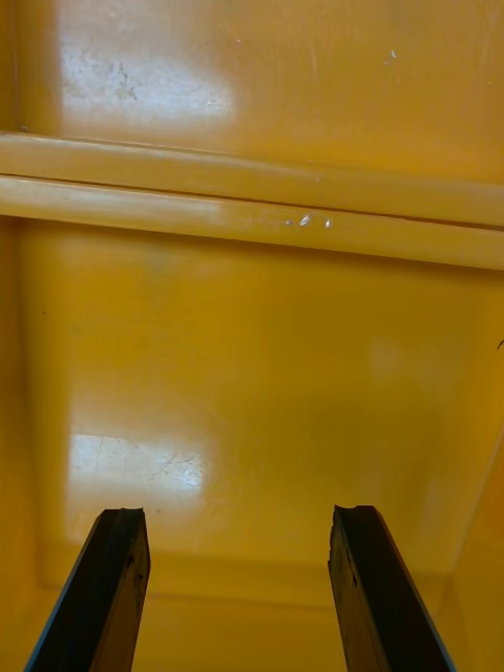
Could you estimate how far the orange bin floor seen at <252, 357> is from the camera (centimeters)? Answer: About 24.9 centimeters.
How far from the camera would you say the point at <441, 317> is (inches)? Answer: Depth: 9.5 inches.
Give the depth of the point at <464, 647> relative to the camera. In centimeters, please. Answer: The point at <464, 647> sits about 28.4 centimeters away.
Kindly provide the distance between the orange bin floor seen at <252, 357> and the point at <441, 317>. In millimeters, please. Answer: They're about 113 millimeters apart.
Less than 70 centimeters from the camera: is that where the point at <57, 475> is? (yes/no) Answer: yes
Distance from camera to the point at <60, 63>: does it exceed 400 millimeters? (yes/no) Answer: no
